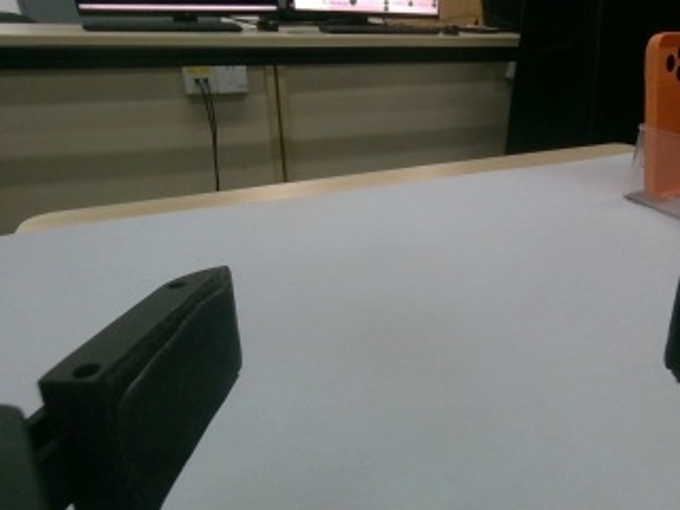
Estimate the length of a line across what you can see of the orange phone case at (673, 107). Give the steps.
True span ≈ 15.4 cm
Edges: (671, 197), (676, 33)
Span in pixels = √((676 − 671)² + (197 − 33)²) = 164 px
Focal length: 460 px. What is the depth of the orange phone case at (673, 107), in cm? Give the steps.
Distance from the camera = focal length × true span / span in pixels = 460 × 15.4 / 164 = 43.2 cm
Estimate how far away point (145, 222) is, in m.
0.38
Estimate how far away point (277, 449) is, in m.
0.19
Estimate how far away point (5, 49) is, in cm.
83.8
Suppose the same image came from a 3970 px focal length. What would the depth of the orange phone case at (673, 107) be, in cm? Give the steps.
Distance from the camera = focal length × true span / span in pixels = 3970 × 15.4 / 164 = 372.8 cm
